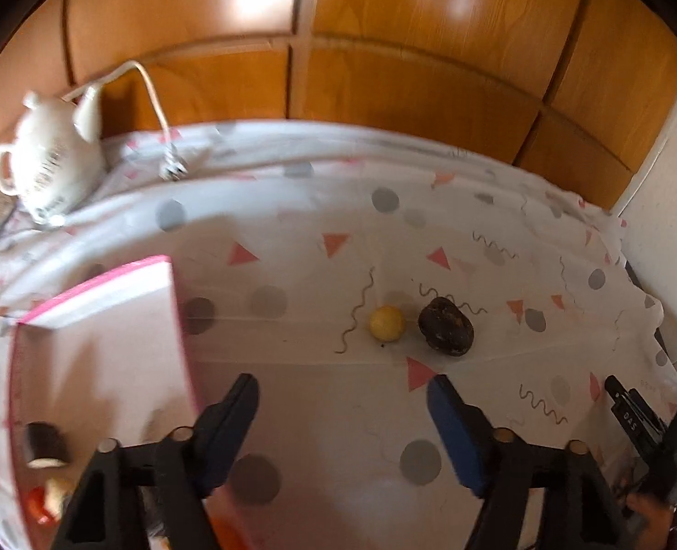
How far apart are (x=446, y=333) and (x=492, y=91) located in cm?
37.3

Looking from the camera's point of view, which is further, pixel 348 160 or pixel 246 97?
pixel 246 97

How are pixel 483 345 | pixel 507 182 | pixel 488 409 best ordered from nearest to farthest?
pixel 488 409 < pixel 483 345 < pixel 507 182

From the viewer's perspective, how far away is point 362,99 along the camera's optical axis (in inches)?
13.11

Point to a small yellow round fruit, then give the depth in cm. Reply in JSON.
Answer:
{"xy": [386, 323], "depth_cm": 18.6}

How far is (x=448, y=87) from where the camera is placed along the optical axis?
12.26 inches

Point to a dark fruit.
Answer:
[46, 444]

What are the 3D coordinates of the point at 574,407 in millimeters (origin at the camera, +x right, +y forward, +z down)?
(225, 172, 118)

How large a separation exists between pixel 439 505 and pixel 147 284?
257 millimetres

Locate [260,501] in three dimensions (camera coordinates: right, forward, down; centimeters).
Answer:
(-4.5, 11.5, 12.5)

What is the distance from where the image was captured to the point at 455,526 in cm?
11.1

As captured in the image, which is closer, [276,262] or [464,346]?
[464,346]

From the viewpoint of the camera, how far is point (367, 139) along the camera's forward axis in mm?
352

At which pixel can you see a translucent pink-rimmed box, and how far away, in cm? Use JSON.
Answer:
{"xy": [103, 349], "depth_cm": 14.9}

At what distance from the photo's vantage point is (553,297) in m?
0.256

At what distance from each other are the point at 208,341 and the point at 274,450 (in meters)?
0.084

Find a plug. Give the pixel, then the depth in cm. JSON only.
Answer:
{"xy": [172, 166], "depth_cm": 26.4}

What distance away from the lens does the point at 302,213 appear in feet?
0.874

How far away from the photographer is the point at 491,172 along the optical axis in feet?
1.252

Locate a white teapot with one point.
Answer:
(48, 162)

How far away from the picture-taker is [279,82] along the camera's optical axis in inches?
12.07

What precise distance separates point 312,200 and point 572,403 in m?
0.326
